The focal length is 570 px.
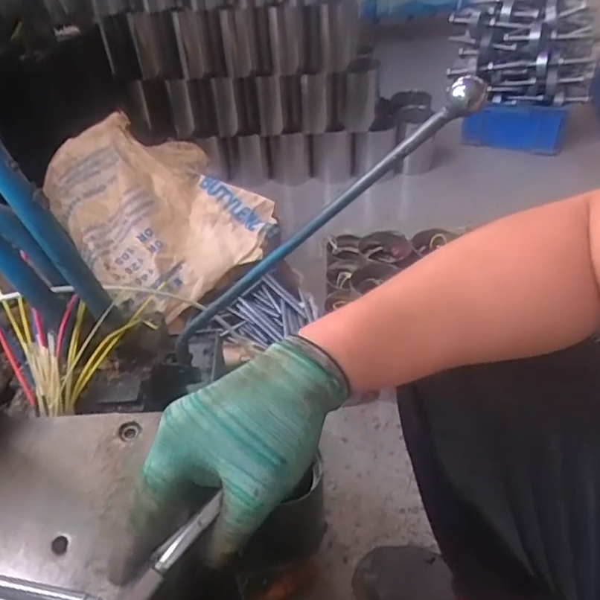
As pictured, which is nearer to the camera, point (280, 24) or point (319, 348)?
point (319, 348)

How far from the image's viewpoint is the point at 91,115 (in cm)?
127.6

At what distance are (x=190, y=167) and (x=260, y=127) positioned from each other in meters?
0.462

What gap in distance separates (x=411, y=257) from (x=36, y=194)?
0.651 m

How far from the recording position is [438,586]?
75.3 centimetres

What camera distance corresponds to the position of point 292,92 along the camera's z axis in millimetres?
1541

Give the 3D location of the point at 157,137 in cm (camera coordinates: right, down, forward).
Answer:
(-39.5, -45.0, 156.4)

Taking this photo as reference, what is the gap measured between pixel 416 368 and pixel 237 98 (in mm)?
1321

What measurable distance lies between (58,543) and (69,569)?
0.023 meters

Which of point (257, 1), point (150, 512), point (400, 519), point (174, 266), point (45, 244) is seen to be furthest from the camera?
point (257, 1)

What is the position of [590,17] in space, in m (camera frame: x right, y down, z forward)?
(0.821, -0.797, 1.595)

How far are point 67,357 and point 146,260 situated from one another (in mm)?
396

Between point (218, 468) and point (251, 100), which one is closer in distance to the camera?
point (218, 468)

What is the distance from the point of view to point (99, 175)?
3.645 feet

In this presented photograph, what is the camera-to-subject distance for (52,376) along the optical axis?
0.592 meters

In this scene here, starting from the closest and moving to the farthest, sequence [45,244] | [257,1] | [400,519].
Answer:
[45,244]
[400,519]
[257,1]

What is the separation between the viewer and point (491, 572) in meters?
0.605

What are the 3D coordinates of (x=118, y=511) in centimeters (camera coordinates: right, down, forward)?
(-13.9, 16.2, 43.3)

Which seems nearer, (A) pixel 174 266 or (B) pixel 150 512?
(B) pixel 150 512

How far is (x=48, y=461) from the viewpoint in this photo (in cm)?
46.8

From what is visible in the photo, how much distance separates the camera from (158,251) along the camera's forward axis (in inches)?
40.81

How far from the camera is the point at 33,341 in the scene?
60.3 centimetres

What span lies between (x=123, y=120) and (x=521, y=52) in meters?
1.101
